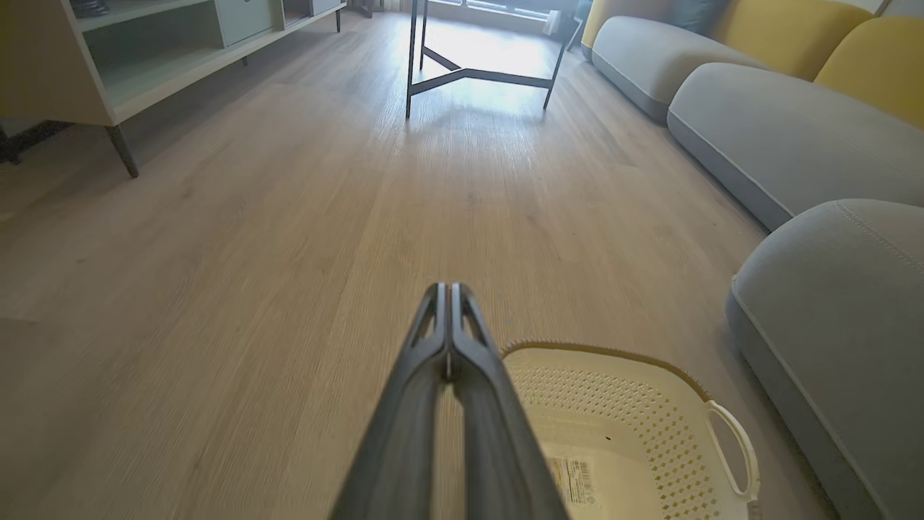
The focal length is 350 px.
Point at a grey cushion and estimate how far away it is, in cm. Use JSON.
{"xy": [826, 300], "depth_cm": 49.4}
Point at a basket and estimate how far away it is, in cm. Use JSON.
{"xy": [617, 409], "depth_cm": 52.5}
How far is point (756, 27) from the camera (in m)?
1.694
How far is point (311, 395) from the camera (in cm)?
53.8
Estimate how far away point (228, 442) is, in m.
0.477
